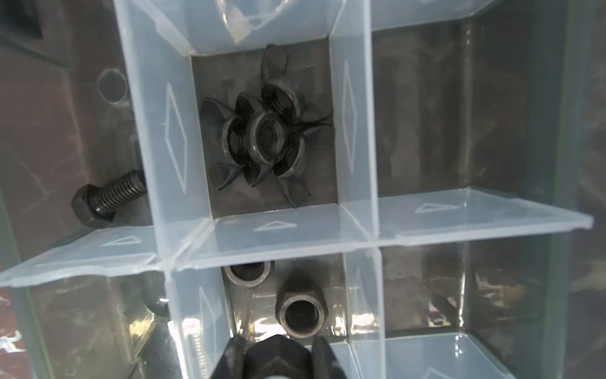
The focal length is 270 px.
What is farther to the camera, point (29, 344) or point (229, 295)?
point (229, 295)

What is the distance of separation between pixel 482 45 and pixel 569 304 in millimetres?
137

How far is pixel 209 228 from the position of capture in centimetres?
11.3

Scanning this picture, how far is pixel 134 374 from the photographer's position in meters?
0.140

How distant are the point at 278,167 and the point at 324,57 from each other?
51 millimetres

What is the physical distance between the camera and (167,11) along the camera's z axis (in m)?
0.078

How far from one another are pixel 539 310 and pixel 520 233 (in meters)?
0.044

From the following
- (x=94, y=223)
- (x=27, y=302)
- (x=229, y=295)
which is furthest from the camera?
(x=229, y=295)

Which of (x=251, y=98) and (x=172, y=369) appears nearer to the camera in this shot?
(x=251, y=98)

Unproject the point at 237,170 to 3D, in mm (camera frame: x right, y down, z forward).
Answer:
(-30, -8, 120)

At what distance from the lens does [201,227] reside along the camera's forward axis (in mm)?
108

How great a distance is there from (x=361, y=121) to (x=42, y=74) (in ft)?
0.424

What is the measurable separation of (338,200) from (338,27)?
0.070 metres

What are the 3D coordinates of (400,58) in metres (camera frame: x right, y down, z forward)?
(0.044, -0.056, 0.130)

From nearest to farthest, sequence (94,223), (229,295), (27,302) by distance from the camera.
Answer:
(27,302) → (94,223) → (229,295)

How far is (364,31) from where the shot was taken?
7.6 centimetres

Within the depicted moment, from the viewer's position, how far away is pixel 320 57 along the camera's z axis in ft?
0.411

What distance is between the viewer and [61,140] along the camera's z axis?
0.362ft

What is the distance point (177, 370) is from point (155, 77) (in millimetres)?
150

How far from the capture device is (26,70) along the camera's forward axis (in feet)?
0.312

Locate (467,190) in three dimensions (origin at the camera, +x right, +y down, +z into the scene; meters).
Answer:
(0.078, 0.000, 0.139)

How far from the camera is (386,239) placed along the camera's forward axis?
8.4 cm

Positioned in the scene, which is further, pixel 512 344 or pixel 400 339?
pixel 400 339
